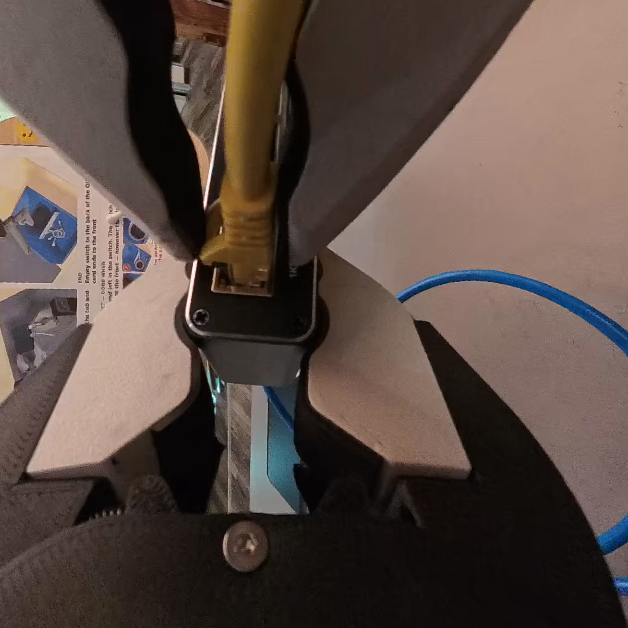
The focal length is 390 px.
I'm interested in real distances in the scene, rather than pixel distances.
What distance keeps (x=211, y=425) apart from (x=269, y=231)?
4.5 centimetres

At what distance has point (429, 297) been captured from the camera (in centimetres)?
30.6

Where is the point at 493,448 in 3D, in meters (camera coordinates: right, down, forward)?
(0.029, 0.022, 0.073)

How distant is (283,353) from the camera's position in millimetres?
86

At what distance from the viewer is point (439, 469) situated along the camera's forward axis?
0.069 m

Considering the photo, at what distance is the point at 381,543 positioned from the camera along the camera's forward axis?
5.5 centimetres

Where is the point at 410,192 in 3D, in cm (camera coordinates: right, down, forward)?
(7.4, -9.8, 31.3)

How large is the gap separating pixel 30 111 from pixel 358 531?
7.0 cm

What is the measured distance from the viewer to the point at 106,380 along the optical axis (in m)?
0.074

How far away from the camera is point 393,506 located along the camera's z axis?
0.069m

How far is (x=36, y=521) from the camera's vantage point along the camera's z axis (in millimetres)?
54

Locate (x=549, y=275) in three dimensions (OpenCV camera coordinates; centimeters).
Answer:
(12.7, -2.3, 23.5)

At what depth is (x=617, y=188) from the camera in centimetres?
20.5

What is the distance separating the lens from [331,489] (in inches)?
2.51

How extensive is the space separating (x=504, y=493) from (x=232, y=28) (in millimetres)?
74
